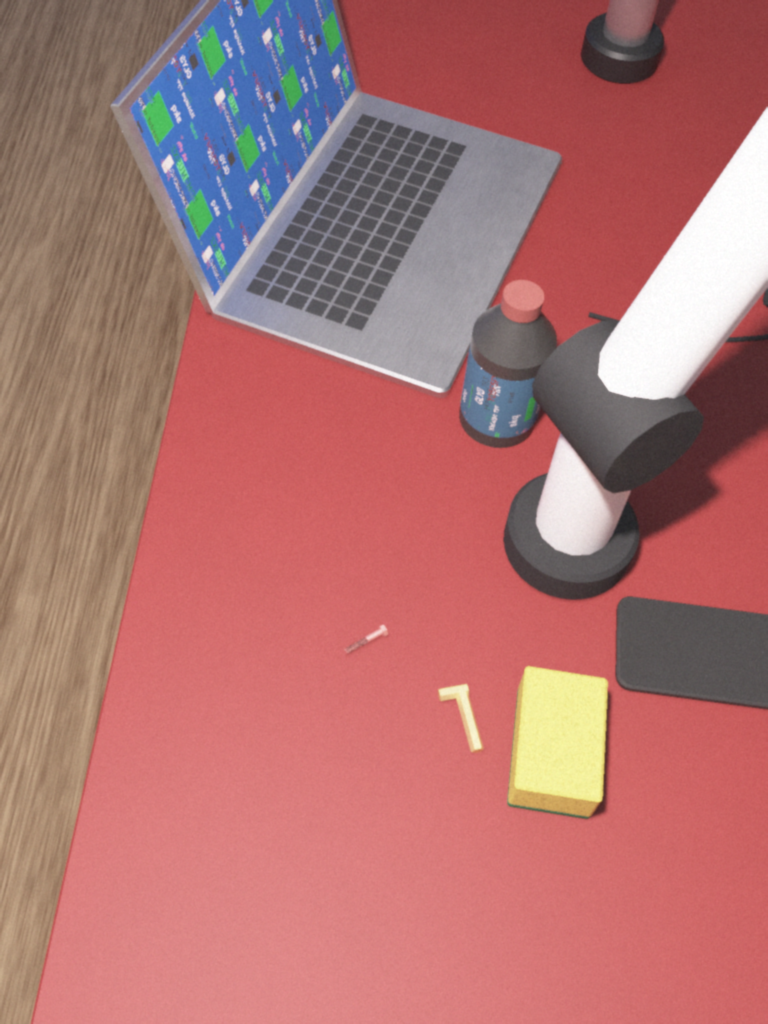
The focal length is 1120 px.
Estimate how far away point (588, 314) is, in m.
1.008
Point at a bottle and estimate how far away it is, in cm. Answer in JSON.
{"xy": [506, 367], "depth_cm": 83.9}
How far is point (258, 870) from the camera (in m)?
0.732
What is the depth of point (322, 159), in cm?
108.4
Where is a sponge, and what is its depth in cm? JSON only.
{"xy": [558, 743], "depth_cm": 74.6}
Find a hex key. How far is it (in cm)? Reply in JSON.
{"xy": [465, 713], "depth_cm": 78.9}
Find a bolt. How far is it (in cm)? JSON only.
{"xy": [367, 639], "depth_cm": 81.9}
